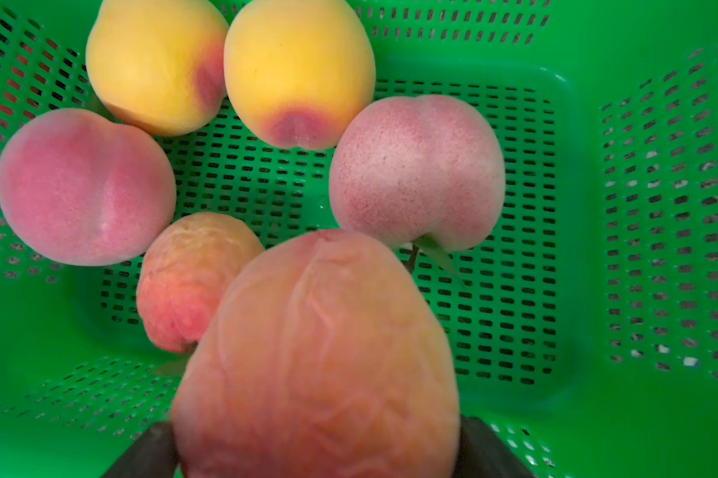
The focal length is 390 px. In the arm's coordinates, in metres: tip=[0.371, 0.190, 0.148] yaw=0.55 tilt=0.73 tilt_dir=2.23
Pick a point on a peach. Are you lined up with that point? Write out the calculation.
Peach: at (315, 354)
Where the gripper would land if lowered vertically: (318, 438)
Error right in the picture ≈ 0.002 m
Error up in the picture ≈ 0.020 m
Picture right, in the arm's axes = (cos(yaw), sin(yaw)) = (cos(0.55), sin(0.55)) = (0.853, 0.523)
Picture up, in the arm's axes = (-sin(yaw), cos(yaw)) = (-0.523, 0.853)
Move = error right * picture right + error up * picture up = 0.002 * (0.853, 0.523) + 0.020 * (-0.523, 0.853) = (-0.009, 0.018) m
Goal = tip + move = (0.371, 0.190) + (-0.009, 0.018) = (0.362, 0.208) m
Length of the move = sqrt((-0.009)^2 + 0.018^2) = 0.02012 m
Lined up (within 0.02 m)? 0.02012 >= 0.02, so no
